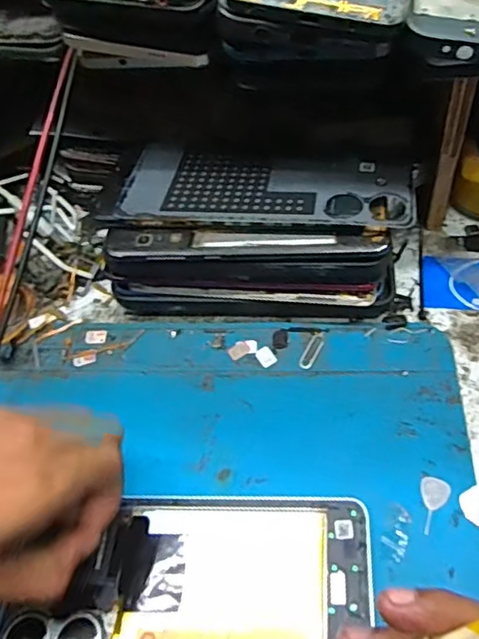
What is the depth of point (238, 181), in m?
0.318
